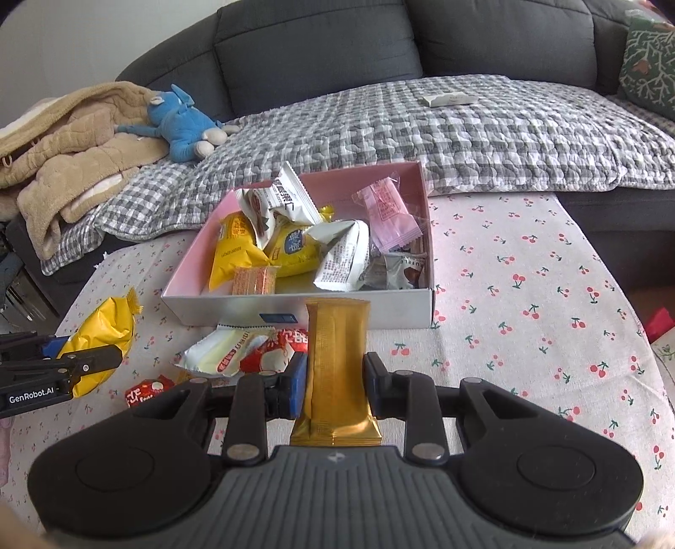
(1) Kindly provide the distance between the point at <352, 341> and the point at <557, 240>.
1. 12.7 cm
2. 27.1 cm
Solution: 2
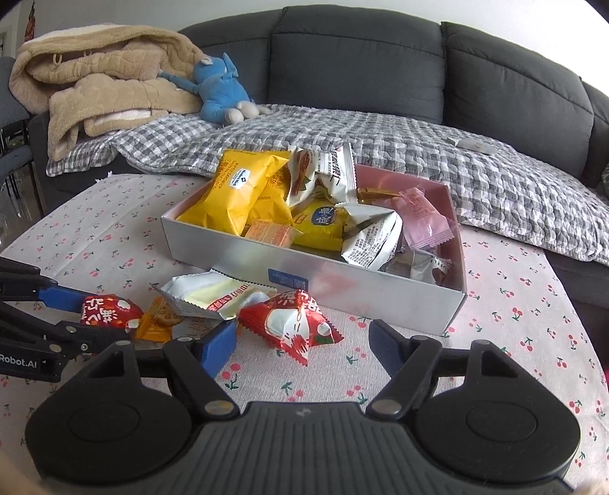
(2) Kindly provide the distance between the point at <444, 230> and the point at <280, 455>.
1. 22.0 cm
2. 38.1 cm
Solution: 1
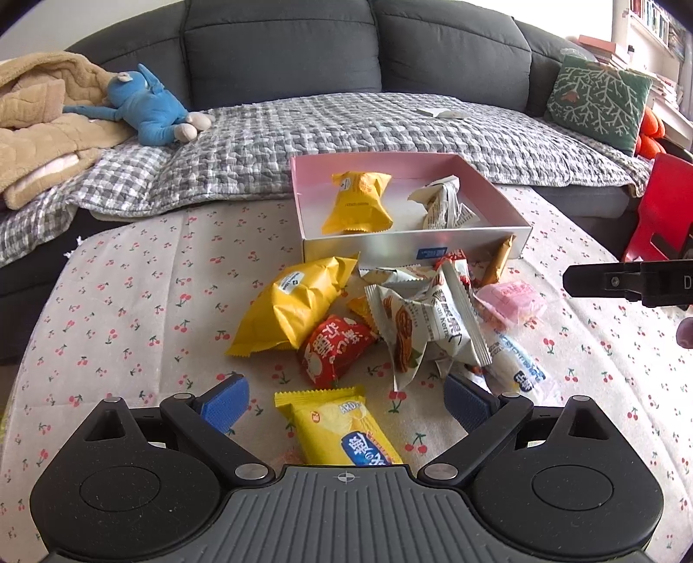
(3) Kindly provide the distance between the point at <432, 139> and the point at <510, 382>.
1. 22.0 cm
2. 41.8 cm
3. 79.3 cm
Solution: 2
